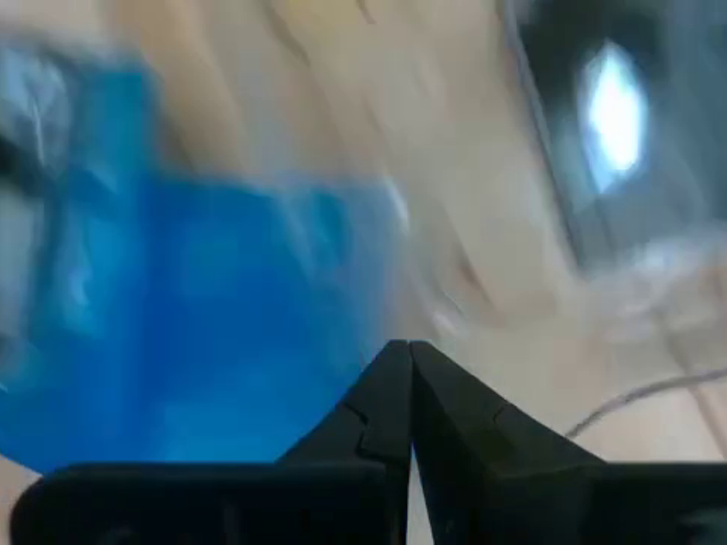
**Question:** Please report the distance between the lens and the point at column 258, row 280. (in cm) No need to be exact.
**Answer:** ~20 cm

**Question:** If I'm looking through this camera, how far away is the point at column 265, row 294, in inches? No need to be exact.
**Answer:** ~8 in

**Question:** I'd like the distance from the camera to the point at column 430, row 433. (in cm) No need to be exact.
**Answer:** ~8 cm

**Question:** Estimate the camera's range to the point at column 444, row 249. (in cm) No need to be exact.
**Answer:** ~20 cm

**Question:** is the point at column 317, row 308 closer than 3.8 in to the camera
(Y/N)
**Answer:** N

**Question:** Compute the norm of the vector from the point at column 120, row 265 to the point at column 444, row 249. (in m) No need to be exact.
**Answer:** ~0.13 m

